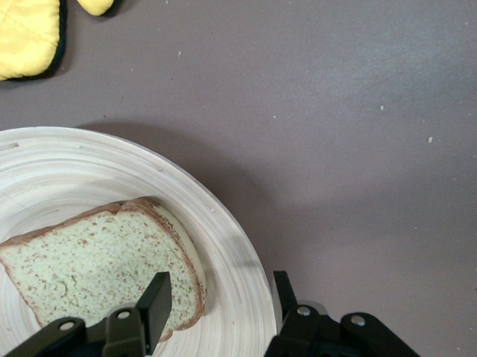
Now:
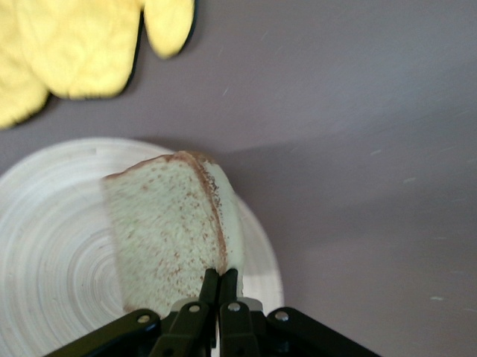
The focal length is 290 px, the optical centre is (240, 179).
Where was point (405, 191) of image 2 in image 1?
[431, 156]
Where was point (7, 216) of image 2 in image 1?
out of view
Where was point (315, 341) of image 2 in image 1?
on the gripper
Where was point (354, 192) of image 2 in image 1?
[362, 163]
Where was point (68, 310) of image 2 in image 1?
hidden
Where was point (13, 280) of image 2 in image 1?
out of view
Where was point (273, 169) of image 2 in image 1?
[253, 144]
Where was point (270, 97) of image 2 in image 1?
[239, 51]
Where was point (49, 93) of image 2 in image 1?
out of view
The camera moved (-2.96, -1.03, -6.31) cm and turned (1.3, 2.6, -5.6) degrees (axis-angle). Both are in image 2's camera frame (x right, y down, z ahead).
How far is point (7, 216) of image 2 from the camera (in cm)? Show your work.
Match in image 1: out of view, so can't triangulate
Estimated depth: about 26.7 cm
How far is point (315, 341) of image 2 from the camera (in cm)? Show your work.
Match in image 1: it moves with the camera, so can't triangulate
Estimated depth: about 9.4 cm
